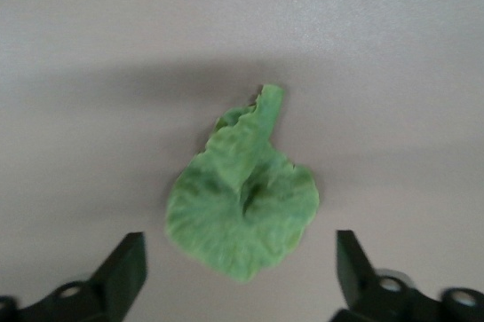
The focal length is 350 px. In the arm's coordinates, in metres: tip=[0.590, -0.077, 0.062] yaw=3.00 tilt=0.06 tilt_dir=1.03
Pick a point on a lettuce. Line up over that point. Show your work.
Lettuce: pixel (242, 204)
Going straight down, the gripper lands at: (248, 187)
Gap right in the image ≈ -0.005 m
Gap up in the image ≈ -0.011 m
Image right, in the arm's axes = (cos(yaw), sin(yaw)) = (cos(3.00), sin(3.00)) = (-0.990, 0.141)
Image up, in the arm's axes = (-sin(yaw), cos(yaw)) = (-0.141, -0.990)
Move = gap right * image right + gap up * image up = -0.005 * (-0.990, 0.141) + (-0.011) * (-0.141, -0.990) = (0.007, 0.010) m
Target = tip + move = (0.590, -0.077) + (0.007, 0.010) = (0.597, -0.067) m
Length of the move = sqrt(0.007^2 + 0.010^2) = 0.012 m
Lined up before the move (within 0.02 m)? 0.012 < 0.02, so yes
